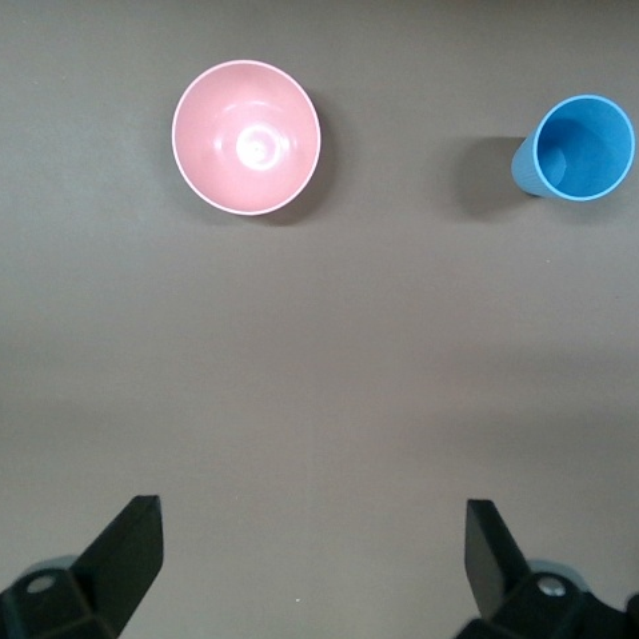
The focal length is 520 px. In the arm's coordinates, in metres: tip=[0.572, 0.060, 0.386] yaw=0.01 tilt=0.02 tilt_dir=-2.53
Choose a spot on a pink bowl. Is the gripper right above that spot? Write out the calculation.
Pink bowl: pixel (247, 126)
Going straight down, the gripper lands at: (345, 332)
Offset right in the image ≈ -0.095 m
Offset up in the image ≈ 0.209 m
Image right, in the arm's axes = (cos(yaw), sin(yaw)) = (cos(0.01), sin(0.01)) = (1.000, 0.010)
Image up, in the arm's axes = (-sin(yaw), cos(yaw)) = (-0.010, 1.000)
Move = offset right * image right + offset up * image up = -0.095 * (1.000, 0.010) + 0.209 * (-0.010, 1.000) = (-0.097, 0.208) m
Goal = tip + move = (0.572, 0.060) + (-0.097, 0.208) = (0.475, 0.268) m
Distance to move = sqrt((-0.097)^2 + 0.208^2) = 0.230 m
Lined up (within 0.02 m)? 0.230 >= 0.02, so no
